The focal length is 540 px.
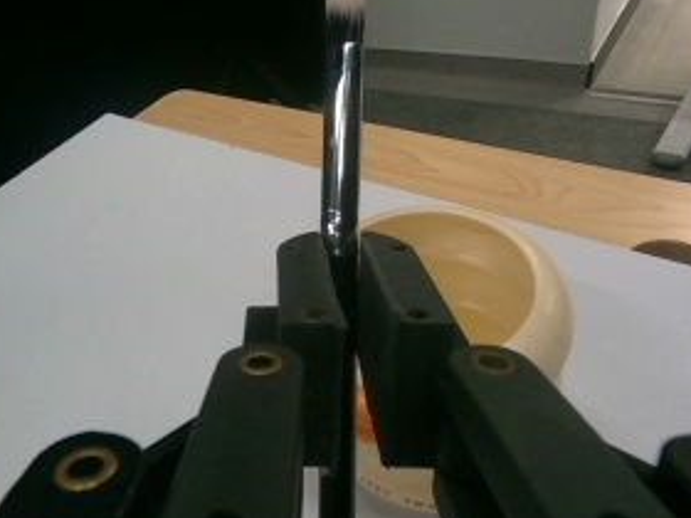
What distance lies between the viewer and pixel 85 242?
41.1cm

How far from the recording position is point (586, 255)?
1.071 feet

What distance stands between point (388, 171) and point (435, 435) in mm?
381

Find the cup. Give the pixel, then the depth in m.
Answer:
(477, 287), 0.243 m

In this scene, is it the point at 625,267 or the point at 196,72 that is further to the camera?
the point at 196,72

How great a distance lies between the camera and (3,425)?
30.0 centimetres

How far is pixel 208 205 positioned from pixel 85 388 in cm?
17.0

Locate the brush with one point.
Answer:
[341,119]

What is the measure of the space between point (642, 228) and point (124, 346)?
1.115ft

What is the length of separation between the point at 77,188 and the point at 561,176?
1.335 ft

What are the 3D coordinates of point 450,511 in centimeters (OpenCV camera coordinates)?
(1.4, 3.4, 7.4)

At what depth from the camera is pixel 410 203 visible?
0.384m

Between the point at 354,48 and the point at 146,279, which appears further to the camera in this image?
the point at 146,279

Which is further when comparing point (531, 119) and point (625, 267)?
point (531, 119)

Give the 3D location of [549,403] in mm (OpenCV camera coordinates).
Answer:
(24, 17, 66)

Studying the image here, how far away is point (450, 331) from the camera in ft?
0.255

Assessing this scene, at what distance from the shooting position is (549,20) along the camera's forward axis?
1.588 m

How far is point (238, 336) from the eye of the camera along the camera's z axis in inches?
12.67

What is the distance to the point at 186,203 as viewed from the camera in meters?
0.428
